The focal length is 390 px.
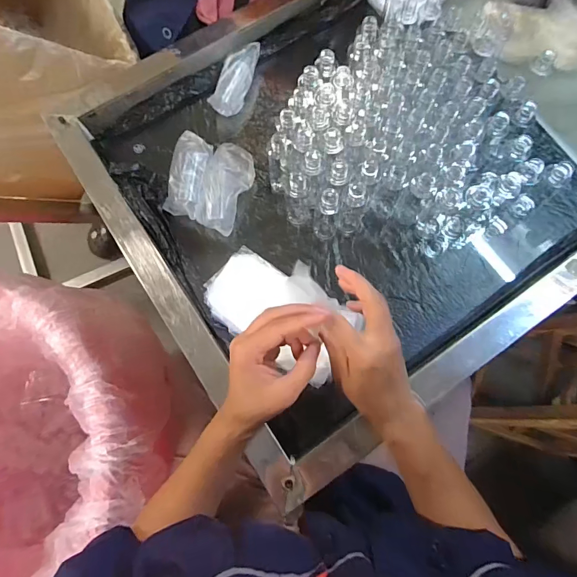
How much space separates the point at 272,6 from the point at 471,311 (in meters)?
0.554

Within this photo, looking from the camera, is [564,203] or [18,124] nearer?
[564,203]

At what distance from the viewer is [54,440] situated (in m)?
0.883

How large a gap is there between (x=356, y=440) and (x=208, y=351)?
19.1 cm

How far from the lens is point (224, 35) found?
0.585 m

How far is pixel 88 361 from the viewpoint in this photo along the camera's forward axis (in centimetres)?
55.2

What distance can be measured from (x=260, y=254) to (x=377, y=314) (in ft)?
0.696

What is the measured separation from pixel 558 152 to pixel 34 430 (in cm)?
119.6

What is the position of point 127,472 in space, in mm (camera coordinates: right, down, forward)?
(-223, 254, 536)

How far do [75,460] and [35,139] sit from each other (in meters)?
0.542

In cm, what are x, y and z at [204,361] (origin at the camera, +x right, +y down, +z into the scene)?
(-9.6, 8.4, 44.3)

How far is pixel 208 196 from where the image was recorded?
1.695ft

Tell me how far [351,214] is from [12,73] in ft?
1.837

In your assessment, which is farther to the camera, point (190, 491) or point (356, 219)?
point (356, 219)

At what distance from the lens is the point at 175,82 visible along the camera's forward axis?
1.875ft

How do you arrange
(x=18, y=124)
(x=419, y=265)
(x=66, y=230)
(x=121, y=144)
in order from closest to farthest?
1. (x=419, y=265)
2. (x=121, y=144)
3. (x=18, y=124)
4. (x=66, y=230)

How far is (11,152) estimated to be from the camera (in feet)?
2.210

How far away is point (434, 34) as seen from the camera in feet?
1.689

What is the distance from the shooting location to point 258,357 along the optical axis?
1.148 ft

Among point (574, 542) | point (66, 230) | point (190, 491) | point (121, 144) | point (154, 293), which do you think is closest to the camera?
point (190, 491)

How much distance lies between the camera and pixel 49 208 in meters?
1.068

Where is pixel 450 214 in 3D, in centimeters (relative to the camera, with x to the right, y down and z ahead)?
(21.6, -9.9, 51.5)
